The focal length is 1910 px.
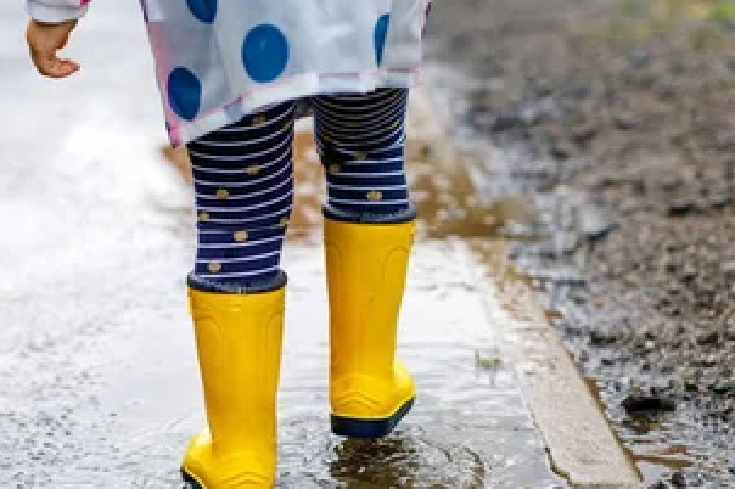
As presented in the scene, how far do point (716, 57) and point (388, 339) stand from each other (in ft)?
12.7

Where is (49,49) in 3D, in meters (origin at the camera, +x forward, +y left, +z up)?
(3.12, 0.52, 0.32)

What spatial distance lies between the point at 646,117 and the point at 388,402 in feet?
9.90

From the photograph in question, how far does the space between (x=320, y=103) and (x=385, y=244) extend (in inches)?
11.8

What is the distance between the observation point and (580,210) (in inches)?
210

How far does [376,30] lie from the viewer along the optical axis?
3.08 meters

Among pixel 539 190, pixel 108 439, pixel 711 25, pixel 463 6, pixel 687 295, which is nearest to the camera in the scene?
pixel 108 439

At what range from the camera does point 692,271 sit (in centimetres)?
461

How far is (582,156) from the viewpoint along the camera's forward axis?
597 centimetres

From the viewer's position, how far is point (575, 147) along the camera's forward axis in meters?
6.10

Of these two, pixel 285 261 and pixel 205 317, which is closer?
pixel 205 317

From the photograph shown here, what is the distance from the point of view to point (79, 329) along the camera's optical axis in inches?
172

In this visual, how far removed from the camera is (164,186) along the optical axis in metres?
5.72

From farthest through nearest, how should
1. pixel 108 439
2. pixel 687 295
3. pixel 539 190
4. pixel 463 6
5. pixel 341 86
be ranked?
pixel 463 6, pixel 539 190, pixel 687 295, pixel 108 439, pixel 341 86

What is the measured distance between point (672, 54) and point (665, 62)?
0.44 ft

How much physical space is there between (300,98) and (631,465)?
3.08 feet

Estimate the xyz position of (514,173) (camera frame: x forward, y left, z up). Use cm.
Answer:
(589, -45, 22)

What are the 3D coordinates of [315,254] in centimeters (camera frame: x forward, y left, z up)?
(493, 14, -3)

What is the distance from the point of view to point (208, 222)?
3.25m

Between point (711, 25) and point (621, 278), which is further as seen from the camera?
point (711, 25)

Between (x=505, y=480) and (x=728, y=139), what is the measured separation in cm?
269

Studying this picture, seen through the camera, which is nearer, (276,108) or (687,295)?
(276,108)

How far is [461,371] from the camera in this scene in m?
4.00
